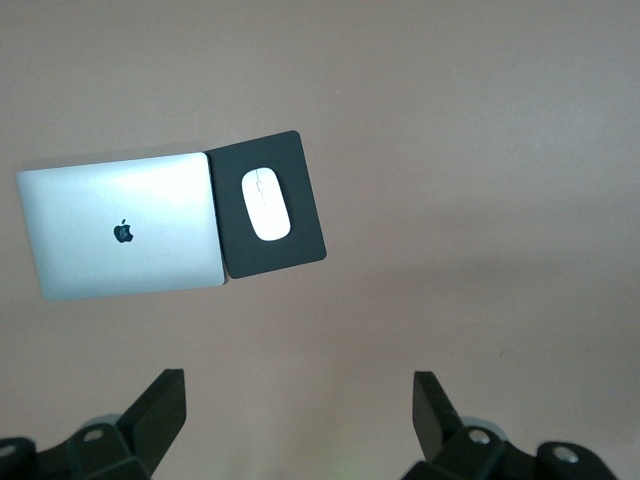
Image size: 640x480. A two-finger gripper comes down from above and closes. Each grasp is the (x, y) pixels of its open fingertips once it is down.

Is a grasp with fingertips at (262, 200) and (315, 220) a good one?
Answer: No

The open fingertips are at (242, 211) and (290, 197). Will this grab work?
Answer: Yes

